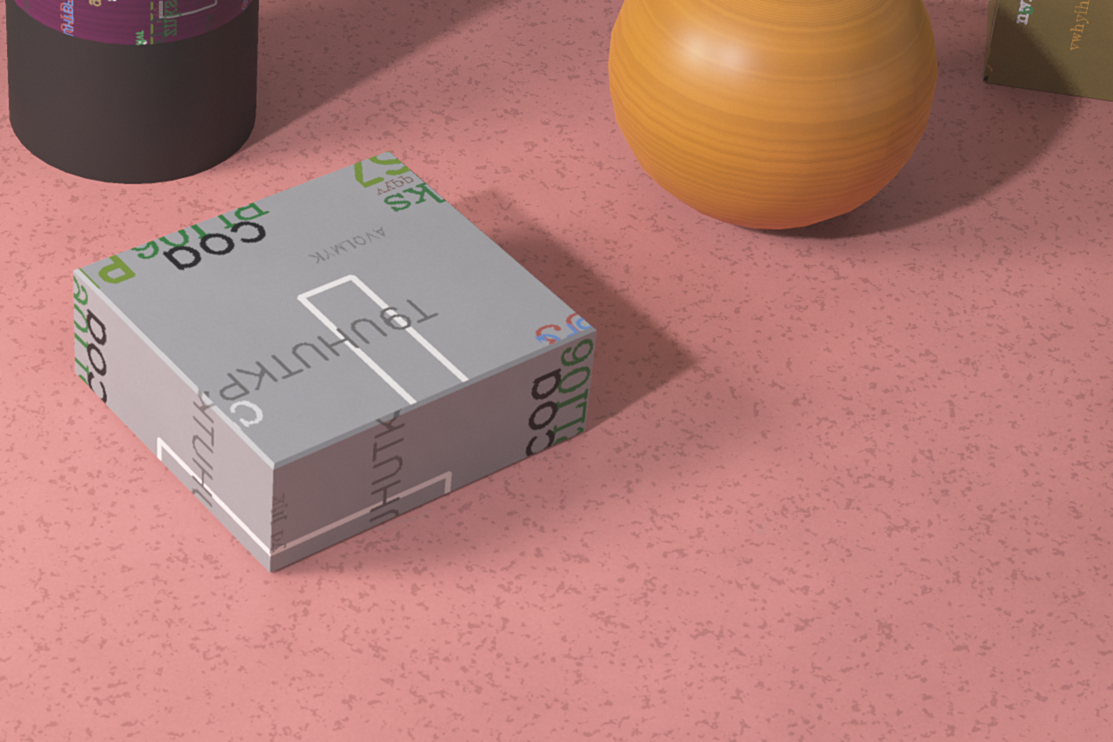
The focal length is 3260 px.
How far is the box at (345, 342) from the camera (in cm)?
70.8
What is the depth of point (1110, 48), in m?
0.823
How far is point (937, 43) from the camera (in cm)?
84.9
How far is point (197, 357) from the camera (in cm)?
68.0
